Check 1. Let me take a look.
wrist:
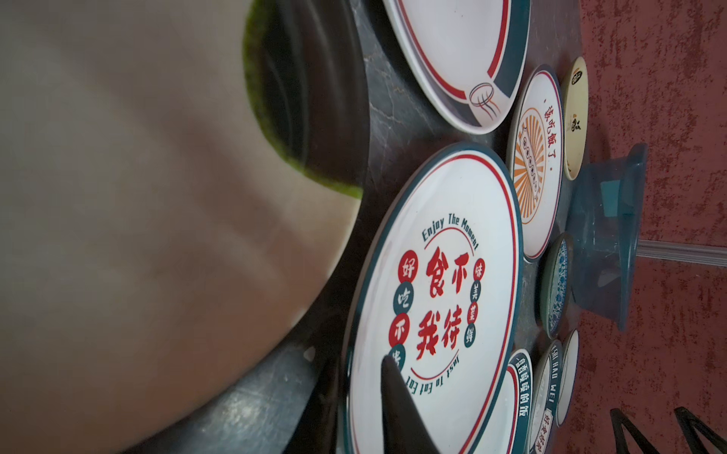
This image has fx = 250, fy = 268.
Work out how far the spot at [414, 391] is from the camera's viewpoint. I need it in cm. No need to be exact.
16 cm.

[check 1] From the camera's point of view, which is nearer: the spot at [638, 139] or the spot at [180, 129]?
The spot at [180, 129].

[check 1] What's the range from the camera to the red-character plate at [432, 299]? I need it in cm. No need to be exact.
16 cm.

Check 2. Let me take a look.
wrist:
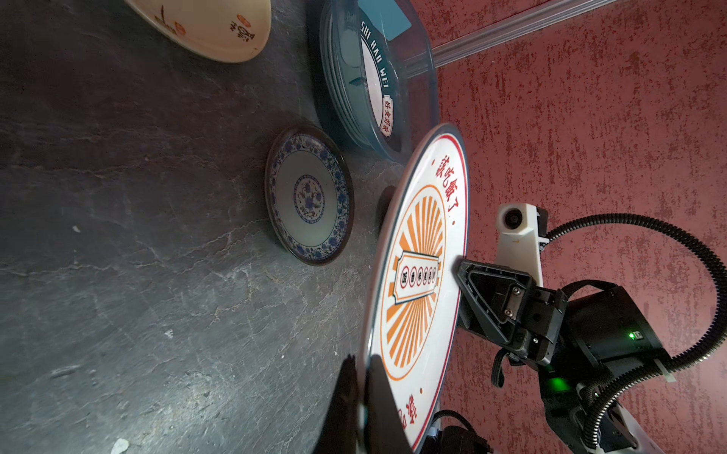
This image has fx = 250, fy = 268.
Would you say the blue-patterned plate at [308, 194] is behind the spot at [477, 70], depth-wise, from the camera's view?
No.

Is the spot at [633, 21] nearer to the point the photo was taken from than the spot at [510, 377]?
Yes.

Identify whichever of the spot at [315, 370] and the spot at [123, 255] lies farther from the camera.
The spot at [315, 370].

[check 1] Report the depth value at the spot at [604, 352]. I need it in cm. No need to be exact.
67 cm.

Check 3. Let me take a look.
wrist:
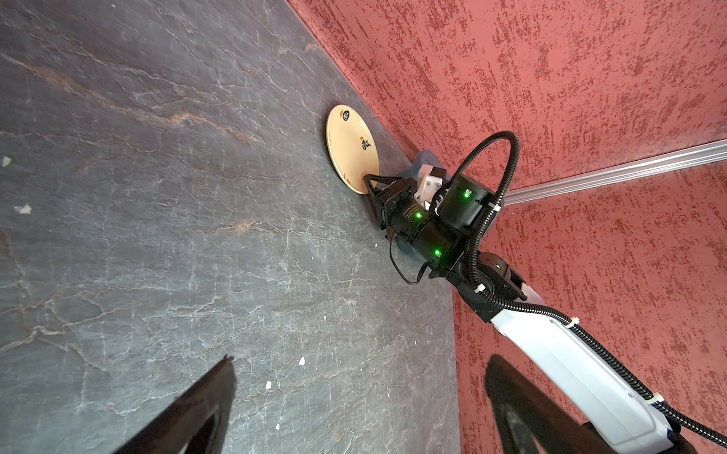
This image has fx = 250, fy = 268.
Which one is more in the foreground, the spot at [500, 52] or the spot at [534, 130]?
The spot at [500, 52].

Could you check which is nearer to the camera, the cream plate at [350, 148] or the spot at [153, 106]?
The spot at [153, 106].

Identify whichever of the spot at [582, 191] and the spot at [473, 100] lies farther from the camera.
The spot at [582, 191].

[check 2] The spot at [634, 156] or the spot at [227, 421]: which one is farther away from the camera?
The spot at [634, 156].

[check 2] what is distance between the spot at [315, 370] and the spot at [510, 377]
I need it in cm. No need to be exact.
59 cm.

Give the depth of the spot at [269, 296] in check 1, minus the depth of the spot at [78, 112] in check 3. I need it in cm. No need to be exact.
-11 cm.

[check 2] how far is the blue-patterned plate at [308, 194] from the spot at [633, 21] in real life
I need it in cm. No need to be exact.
72 cm.

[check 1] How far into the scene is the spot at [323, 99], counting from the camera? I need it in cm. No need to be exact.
9 cm.

